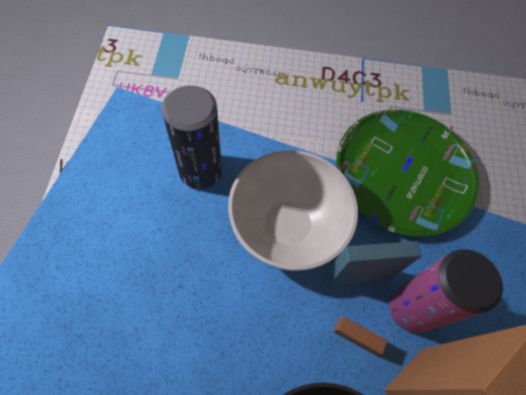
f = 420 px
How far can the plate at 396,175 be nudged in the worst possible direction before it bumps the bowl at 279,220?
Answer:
18mm
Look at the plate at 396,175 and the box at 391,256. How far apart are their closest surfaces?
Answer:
39mm
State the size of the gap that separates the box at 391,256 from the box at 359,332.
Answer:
37mm
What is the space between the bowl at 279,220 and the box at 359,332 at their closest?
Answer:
57mm
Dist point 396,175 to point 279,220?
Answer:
162mm
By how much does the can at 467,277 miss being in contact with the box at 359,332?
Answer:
26mm
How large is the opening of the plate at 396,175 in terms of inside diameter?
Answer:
170mm
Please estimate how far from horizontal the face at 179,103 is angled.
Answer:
0°
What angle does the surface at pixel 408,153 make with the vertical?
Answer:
90°
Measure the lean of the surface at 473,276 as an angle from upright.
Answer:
90°
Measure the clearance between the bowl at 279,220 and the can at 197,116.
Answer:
30mm
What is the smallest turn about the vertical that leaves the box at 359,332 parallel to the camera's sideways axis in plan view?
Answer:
28°
